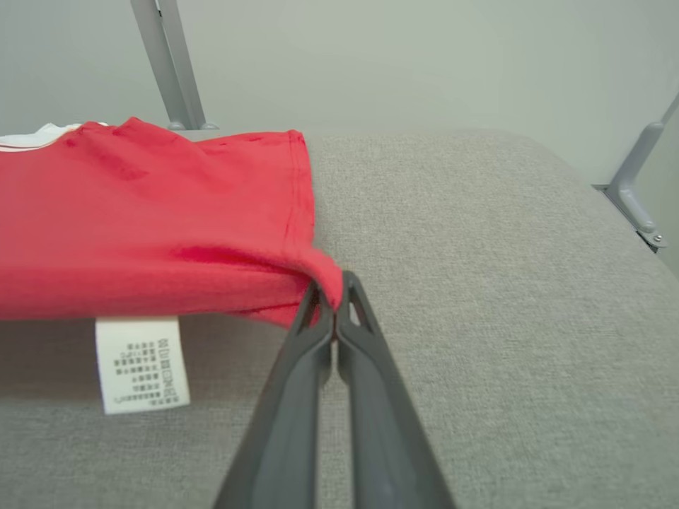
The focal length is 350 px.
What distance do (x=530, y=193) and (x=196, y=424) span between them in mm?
332

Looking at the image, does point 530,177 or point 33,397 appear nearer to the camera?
point 33,397

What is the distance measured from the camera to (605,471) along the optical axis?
17.5 cm

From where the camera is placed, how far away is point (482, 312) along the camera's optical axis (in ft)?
0.762

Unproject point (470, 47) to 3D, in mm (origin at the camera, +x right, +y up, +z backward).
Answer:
(233, 369, -623)

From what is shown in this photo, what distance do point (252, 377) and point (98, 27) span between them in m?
0.705

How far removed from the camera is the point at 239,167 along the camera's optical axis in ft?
0.946

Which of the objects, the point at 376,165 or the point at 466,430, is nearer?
the point at 466,430

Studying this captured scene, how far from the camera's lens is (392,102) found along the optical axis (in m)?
0.689

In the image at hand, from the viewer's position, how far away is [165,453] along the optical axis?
0.168 metres

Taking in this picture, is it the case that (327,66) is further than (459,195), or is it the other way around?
(327,66)

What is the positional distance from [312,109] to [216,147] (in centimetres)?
41.9

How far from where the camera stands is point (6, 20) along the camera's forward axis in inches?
21.55

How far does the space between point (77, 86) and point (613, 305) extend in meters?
0.879

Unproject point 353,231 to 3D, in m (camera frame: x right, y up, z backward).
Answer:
(0.011, 0.018, -0.277)

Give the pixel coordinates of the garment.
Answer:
(80,211)

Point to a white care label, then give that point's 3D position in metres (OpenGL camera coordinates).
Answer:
(142, 365), at (-0.059, -0.033, -0.102)

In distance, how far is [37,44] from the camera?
0.579m

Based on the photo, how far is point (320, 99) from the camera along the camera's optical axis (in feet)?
2.220
